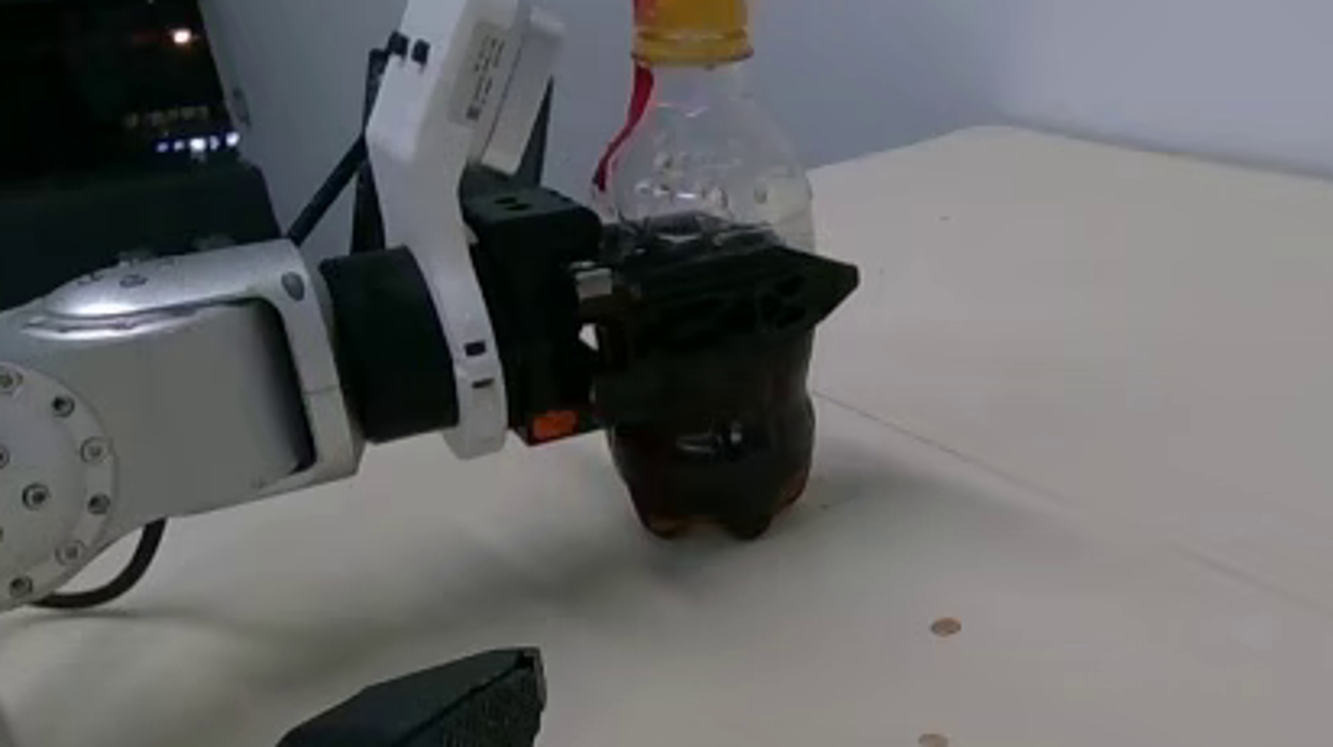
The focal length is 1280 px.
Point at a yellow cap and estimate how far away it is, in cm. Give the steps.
Position in the image: (687, 8)
Edges: (635, 17), (745, 8)
Size in the image = √((745 - 635)² + (17 - 8)²) = 110 px
Physical size ≈ 3.1 cm
Depth = focal length · physical size / size in the image = 1280 · 3.1 / 110 = 36.1 cm
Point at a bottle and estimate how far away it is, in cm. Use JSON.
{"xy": [703, 163], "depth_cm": 36.6}
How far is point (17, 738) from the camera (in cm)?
32.0
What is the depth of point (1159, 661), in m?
0.32
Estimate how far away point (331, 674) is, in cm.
33.7
